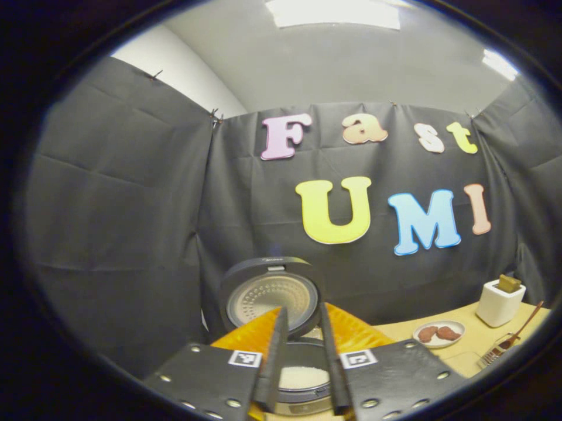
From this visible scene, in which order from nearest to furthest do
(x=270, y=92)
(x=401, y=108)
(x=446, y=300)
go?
(x=446, y=300), (x=401, y=108), (x=270, y=92)

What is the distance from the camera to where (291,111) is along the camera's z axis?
1.063 metres

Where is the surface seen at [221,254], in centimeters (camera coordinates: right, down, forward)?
(-29.5, 24.3, 86.3)

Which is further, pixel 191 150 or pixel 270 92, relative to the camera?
pixel 270 92

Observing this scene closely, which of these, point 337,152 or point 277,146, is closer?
point 337,152

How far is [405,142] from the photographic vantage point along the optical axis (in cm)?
79.4

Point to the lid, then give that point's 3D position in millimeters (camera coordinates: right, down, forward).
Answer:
(271, 296), at (-25, 207, 361)

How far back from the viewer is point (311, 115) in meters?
1.013

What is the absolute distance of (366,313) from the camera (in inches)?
25.24

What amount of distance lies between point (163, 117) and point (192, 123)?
9.53 inches

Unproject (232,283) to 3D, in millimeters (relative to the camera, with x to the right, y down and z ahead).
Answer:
(-94, 155, 319)

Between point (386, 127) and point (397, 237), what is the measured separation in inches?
27.99

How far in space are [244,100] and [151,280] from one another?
318.1cm

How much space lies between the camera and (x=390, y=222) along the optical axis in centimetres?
71.7

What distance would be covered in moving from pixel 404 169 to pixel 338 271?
2.109ft

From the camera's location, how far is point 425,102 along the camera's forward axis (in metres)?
1.689

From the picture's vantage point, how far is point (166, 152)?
788 mm

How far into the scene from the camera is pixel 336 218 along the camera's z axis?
2.564ft
